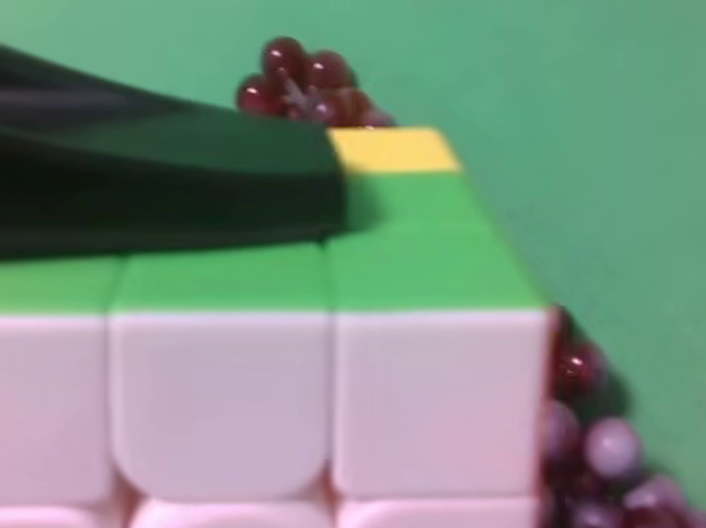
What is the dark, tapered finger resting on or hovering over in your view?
The dark finger is over the green top face of the puzzle cube.
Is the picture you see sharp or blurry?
Somewhat blurry
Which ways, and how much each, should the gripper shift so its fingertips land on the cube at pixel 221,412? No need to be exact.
The fingertips need to go 0.01 meters left, 0.02 meters up and 0.03 meters back.
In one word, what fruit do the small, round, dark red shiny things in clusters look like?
Grapes
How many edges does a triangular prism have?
Nine edges
